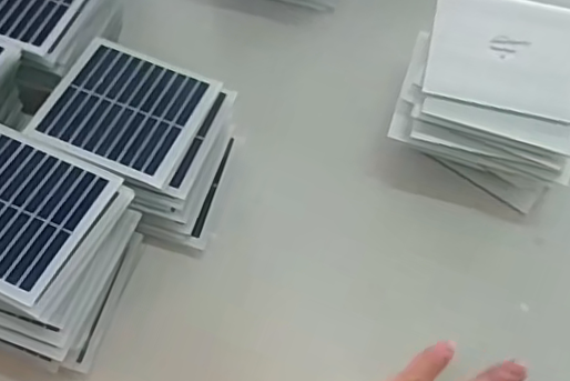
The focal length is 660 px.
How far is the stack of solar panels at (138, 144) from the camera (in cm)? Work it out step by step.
Opposite edges: (35, 112), (221, 182)
Real span ≈ 12.2 cm
Span in pixels = sqrt((221 - 35)^2 + (182 - 112)^2) = 199 px
Depth = focal length * real span / span in pixels = 660 * 12.2 / 199 = 40.5 cm
